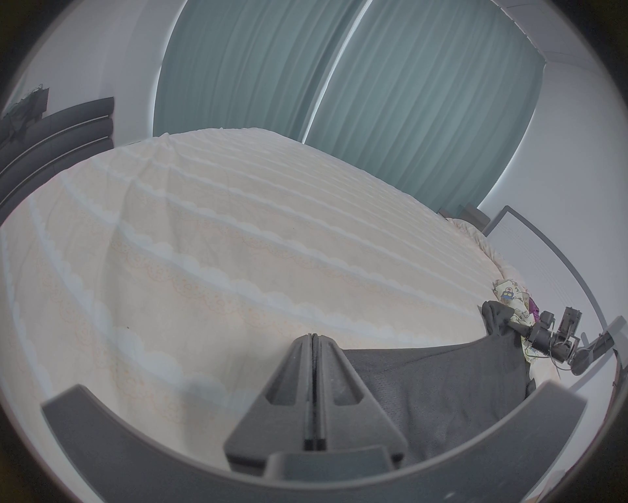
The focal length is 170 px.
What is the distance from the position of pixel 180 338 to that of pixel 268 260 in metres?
0.104

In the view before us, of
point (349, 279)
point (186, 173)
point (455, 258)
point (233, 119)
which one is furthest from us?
point (233, 119)

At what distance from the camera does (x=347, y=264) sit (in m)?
0.213

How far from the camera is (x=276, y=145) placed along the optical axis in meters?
0.610

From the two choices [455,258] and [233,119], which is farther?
[233,119]

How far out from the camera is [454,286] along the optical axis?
11.87 inches

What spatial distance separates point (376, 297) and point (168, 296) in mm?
203

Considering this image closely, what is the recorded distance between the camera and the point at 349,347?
0.131m

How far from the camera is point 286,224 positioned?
0.225 meters

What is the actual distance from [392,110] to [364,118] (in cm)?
21.9

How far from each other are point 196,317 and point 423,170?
1.662 m

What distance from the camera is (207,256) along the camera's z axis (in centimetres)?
14.1

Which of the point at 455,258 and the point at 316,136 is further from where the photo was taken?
the point at 316,136

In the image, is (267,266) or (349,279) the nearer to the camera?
(267,266)

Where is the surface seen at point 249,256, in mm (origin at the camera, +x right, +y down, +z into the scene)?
(-63, 6, 161)

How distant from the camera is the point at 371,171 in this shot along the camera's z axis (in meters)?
1.264

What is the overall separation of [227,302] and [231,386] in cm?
6.1

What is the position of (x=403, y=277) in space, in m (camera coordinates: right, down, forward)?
(0.141, 0.040, 0.243)

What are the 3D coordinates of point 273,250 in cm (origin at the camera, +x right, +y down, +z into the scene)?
(-4.3, -0.1, 18.0)

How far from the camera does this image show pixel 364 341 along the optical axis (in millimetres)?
140

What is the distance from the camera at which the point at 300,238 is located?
215mm

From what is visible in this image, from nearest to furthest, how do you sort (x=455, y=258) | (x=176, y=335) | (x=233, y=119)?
(x=176, y=335) → (x=455, y=258) → (x=233, y=119)

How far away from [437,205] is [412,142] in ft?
2.185
